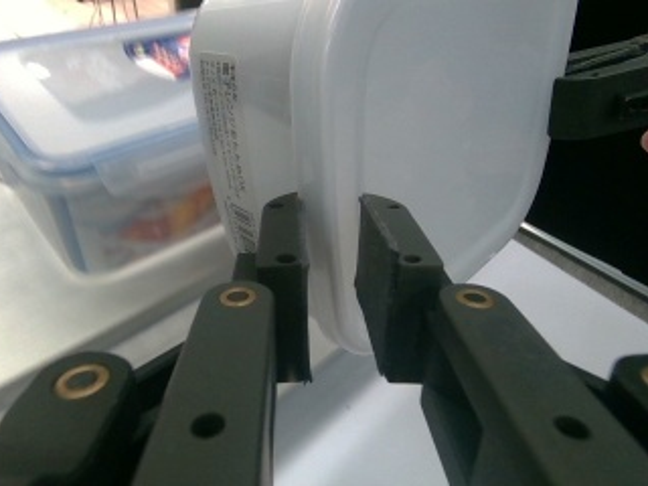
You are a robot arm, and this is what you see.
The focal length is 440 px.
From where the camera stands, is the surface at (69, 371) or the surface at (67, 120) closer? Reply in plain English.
Going with the surface at (69, 371).
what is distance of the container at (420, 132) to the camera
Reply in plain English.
Depth: 15.5 cm.
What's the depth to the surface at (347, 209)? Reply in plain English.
11.7 cm, roughly.
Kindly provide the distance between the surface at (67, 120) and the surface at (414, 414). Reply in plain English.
Somewhere around 34.7 cm.
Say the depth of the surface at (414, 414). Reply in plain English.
38.7 cm.
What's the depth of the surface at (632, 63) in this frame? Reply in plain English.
Somewhere near 17.2 cm.
